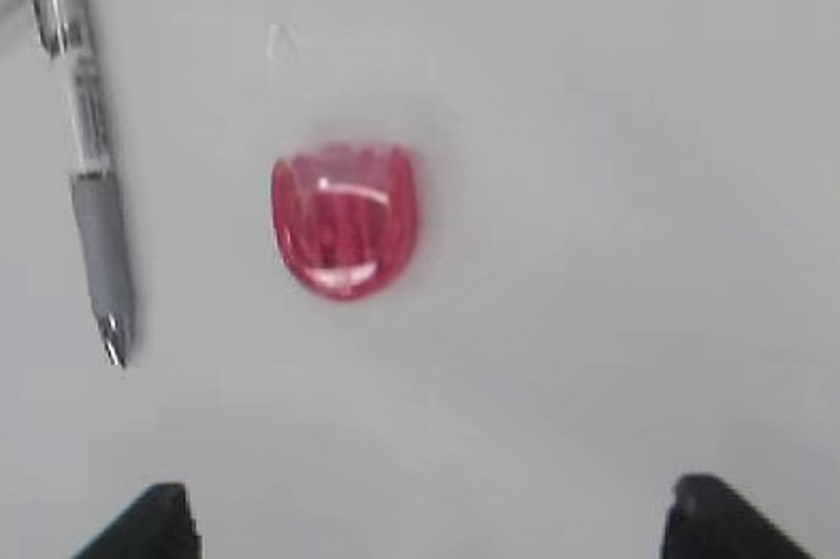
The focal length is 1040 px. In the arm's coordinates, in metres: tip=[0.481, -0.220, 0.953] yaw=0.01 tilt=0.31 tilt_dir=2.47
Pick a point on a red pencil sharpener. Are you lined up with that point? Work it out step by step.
Red pencil sharpener: at (346, 216)
Where the gripper would land: (561, 246)
Gap right in the picture ≈ -0.055 m
Gap up in the picture ≈ 0.009 m
Picture right, in the arm's axes = (cos(yaw), sin(yaw)) = (cos(0.01), sin(0.01)) = (1.000, 0.010)
Picture up, in the arm's axes = (-sin(yaw), cos(yaw)) = (-0.010, 1.000)
Move = gap right · picture right + gap up · picture up = -0.055 · (1.000, 0.010) + 0.009 · (-0.010, 1.000) = (-0.055, 0.008) m
Target = tip + move = (0.481, -0.220) + (-0.055, 0.008) = (0.426, -0.212) m
Length of the move = √((-0.055)² + 0.008²) = 0.056 m
Lined up (within 0.02 m)? 0.056 ≥ 0.02, so no
